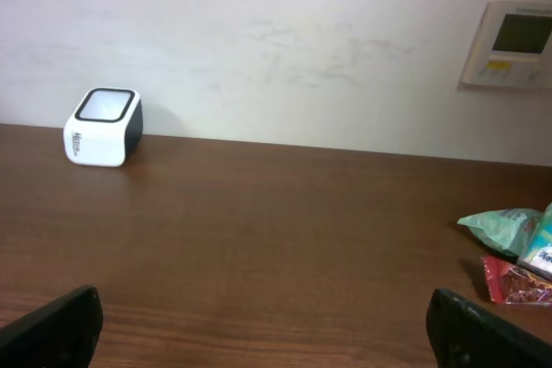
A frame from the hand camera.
Q: Ignoring left-right and up-down, how far ahead of the fingers along the tool axis is the red wrapper?
A: 17.9 cm
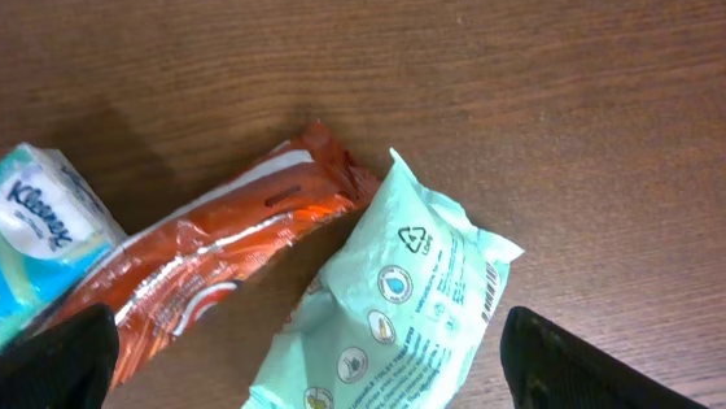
Q: Ignoring left-right and up-down, how far ahead of the fingers along the tool axis is the pale green pouch at column 376, row 344?
A: 3.1 cm
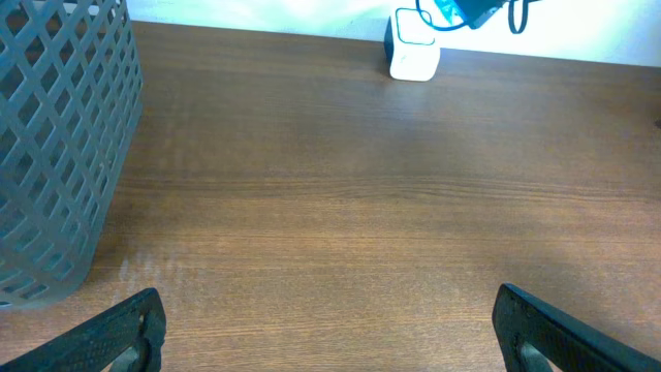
Q: Ignoring left-right and up-down, how far ahead of the fingers along the tool axis is the basket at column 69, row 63?
A: 22.3 cm
